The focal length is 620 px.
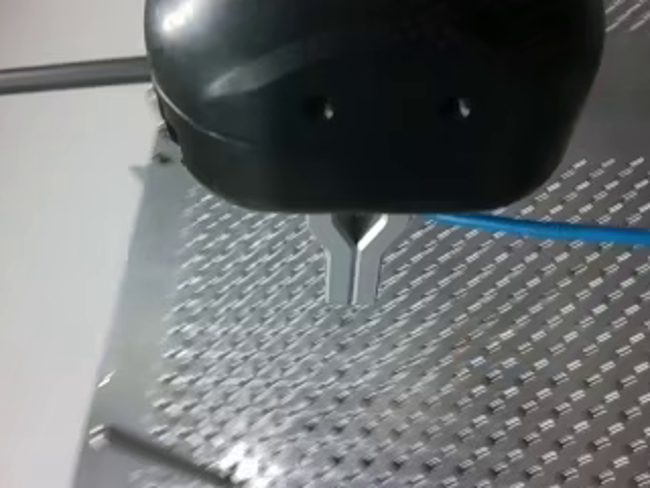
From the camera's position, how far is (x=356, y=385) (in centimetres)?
42.6

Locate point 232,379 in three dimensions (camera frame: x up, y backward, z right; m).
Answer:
(-0.099, -0.446, -0.068)

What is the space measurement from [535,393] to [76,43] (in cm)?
146.3

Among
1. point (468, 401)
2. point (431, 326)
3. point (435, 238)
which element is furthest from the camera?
point (435, 238)

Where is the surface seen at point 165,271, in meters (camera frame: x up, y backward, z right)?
(-0.023, -0.502, -0.131)

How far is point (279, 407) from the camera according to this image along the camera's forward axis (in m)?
0.429

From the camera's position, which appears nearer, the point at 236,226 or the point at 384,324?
the point at 384,324

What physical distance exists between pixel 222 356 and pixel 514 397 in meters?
0.207

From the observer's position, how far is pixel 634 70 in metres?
0.508

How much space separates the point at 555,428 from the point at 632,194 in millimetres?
182

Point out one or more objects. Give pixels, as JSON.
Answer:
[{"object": "cable", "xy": [577, 232]}]

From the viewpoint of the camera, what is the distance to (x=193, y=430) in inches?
17.06

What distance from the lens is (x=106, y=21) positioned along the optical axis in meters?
1.537

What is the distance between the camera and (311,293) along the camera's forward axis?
0.467 metres

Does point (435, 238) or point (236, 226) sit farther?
point (236, 226)

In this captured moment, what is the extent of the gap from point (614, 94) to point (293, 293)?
0.298 metres

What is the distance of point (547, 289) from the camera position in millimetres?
433

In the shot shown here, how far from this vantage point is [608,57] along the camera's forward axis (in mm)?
520
